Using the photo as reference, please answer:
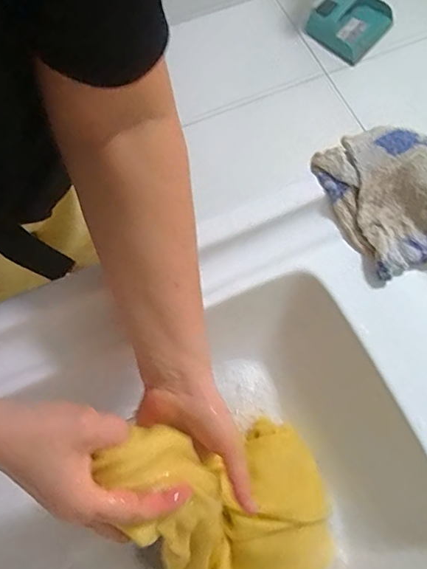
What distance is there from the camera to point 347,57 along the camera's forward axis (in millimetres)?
1675

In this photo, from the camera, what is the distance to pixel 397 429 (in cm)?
42.8

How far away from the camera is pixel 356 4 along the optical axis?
1.656m

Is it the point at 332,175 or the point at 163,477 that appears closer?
the point at 163,477

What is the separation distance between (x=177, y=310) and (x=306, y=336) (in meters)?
0.179

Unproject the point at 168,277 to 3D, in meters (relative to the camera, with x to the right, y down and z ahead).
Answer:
(-0.034, -0.005, 0.347)

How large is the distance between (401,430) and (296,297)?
15.9 cm

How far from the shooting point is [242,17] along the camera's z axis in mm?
1802

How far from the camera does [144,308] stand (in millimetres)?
359

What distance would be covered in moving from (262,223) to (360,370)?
0.580ft

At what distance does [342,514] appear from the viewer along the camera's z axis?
459 millimetres

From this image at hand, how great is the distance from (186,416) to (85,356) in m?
0.117

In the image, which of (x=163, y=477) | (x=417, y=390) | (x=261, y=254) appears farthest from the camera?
(x=261, y=254)

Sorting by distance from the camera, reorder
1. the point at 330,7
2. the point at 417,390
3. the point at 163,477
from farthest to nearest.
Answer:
the point at 330,7 → the point at 417,390 → the point at 163,477

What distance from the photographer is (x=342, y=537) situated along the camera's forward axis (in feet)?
1.491

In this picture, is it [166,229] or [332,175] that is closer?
[166,229]

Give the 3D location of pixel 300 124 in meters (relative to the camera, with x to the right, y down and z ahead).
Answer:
(0.334, -0.613, 1.796)

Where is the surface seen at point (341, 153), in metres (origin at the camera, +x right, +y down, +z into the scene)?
(0.125, -0.128, 0.455)

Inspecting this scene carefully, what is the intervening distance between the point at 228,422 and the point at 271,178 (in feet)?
5.425

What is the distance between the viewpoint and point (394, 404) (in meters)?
0.430

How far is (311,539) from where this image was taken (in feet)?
1.386

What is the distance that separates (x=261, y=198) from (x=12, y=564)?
66.34 inches

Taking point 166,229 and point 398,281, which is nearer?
point 166,229
